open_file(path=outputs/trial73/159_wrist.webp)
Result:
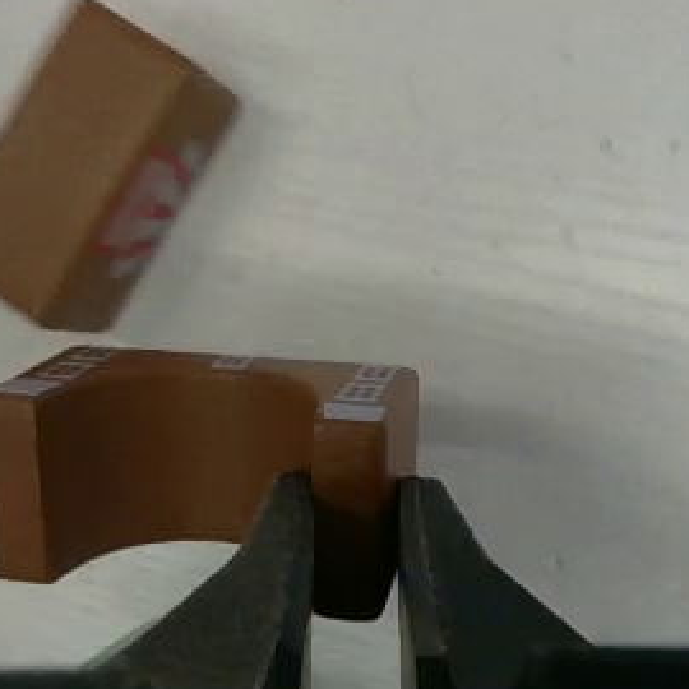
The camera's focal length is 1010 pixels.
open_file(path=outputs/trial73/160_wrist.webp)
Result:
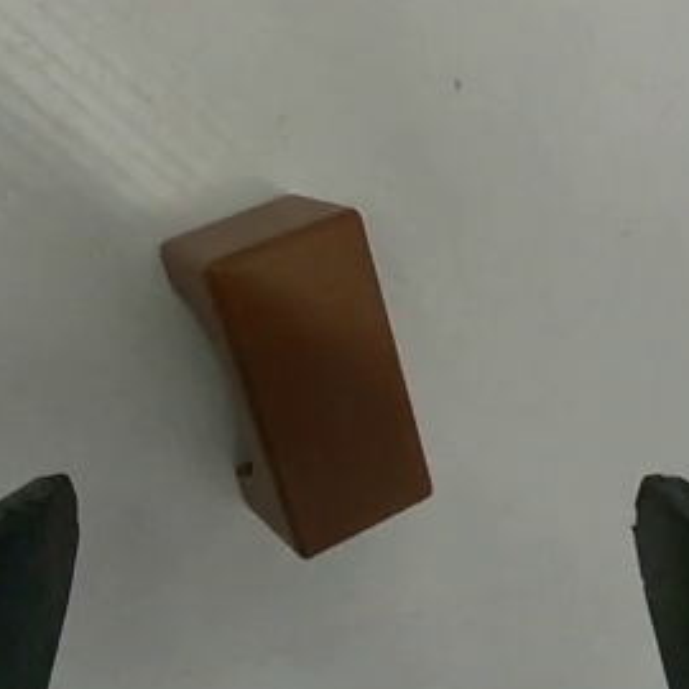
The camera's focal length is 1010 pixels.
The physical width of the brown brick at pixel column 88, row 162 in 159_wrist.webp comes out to 38 millimetres.
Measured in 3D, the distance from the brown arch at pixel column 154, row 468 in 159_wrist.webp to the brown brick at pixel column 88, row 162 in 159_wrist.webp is 65 millimetres.
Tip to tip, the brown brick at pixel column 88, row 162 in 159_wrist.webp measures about 58 millimetres.
